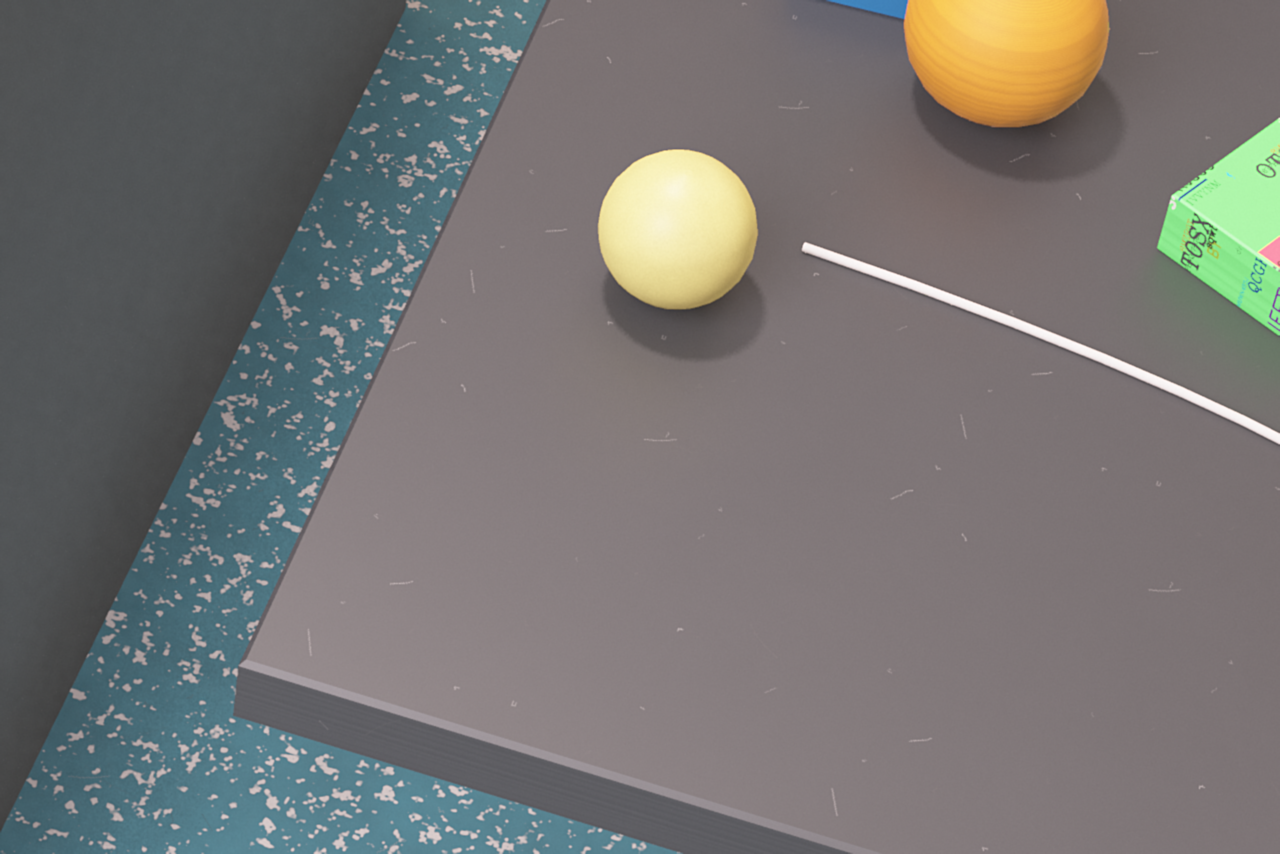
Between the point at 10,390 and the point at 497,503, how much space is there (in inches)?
22.35

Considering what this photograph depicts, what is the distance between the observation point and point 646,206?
1.828m

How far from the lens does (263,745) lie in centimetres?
262.7

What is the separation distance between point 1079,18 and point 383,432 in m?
0.312

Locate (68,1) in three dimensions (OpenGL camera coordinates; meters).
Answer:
(-0.242, 0.180, -2.201)

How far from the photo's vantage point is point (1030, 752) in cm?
174.4

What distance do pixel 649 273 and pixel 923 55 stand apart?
0.160 metres

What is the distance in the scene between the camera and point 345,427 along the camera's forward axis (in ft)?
9.132

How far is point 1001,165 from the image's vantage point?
1938 mm

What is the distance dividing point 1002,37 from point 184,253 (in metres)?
0.784

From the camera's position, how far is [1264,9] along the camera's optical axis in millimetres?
2018

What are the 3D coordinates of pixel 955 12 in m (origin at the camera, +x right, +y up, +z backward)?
(0.116, 0.152, -1.907)

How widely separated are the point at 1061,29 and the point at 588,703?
13.40 inches

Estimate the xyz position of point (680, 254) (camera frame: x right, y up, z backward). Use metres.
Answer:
(0.014, 0.061, -1.826)

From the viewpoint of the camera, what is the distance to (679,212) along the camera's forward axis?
5.986 ft

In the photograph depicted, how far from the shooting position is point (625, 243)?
1.832 metres

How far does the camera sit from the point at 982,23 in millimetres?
1903

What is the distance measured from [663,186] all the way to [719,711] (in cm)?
20.2
